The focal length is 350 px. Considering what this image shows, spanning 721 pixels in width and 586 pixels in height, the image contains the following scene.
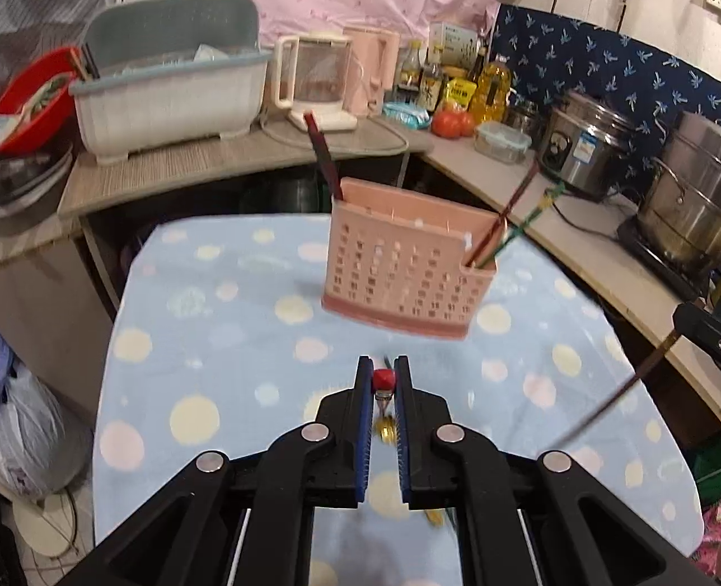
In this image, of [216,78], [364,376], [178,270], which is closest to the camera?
[364,376]

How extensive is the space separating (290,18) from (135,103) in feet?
1.640

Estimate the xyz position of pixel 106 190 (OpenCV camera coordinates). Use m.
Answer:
(-0.431, -0.164, 0.444)

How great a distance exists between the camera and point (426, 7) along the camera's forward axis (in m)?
0.857

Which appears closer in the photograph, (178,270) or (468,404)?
(468,404)

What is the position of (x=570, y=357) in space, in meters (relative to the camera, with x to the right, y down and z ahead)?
(0.287, 0.093, 0.406)

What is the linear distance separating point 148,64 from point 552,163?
1050 millimetres

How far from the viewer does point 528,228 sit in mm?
594

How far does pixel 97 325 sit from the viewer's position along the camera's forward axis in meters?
0.620

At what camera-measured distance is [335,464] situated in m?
0.072

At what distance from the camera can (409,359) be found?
38.1cm

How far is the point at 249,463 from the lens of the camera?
7.2 centimetres

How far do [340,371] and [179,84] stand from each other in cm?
54.4

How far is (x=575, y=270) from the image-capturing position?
0.532 metres

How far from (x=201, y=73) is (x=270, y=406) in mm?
550

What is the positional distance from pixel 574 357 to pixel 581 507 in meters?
0.441

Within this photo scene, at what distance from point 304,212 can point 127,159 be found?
0.458m

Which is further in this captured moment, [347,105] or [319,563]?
[347,105]

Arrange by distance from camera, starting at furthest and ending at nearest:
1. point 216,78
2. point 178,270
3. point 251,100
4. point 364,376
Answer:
point 251,100
point 216,78
point 178,270
point 364,376

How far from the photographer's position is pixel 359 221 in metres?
0.331

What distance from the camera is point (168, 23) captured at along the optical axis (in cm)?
49.8

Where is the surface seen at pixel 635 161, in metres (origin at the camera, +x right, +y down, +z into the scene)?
(0.867, -0.410, 0.776)

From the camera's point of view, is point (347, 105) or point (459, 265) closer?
point (459, 265)
